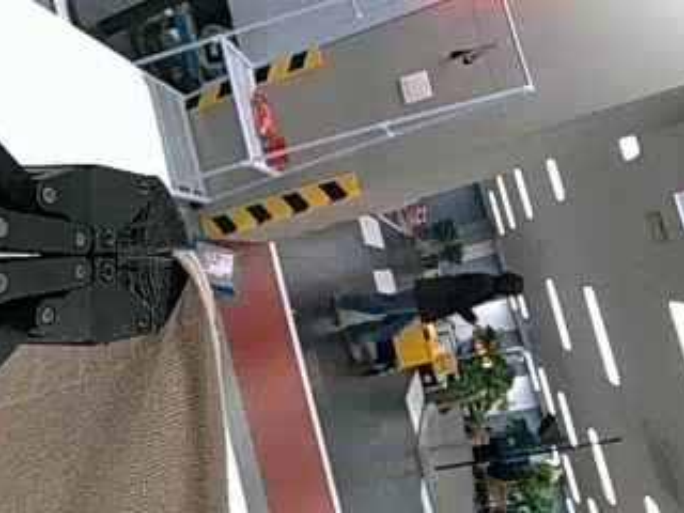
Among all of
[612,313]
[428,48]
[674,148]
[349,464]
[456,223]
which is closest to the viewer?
[428,48]

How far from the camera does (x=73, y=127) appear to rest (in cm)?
44.6

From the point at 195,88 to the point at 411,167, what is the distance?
117.8 centimetres

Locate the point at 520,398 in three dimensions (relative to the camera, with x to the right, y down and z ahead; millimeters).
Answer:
(4172, 3327, 10778)

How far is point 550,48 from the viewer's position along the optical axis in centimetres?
187.8

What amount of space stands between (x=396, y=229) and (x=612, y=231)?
266.45 inches

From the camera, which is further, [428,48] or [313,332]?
[313,332]

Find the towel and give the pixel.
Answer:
(103, 426)

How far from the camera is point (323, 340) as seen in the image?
3.693m

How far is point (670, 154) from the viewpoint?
3077 mm

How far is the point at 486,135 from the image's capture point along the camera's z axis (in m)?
1.942

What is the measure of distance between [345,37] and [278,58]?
0.330m

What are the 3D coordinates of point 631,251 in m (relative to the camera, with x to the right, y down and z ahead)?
(2.631, -0.049, 4.163)

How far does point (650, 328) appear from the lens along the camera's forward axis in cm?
419.4

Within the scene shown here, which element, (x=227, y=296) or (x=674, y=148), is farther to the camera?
(x=674, y=148)

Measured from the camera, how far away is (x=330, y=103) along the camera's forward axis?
83.29 inches

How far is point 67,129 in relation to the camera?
1.433 ft

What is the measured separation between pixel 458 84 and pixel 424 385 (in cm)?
743.7
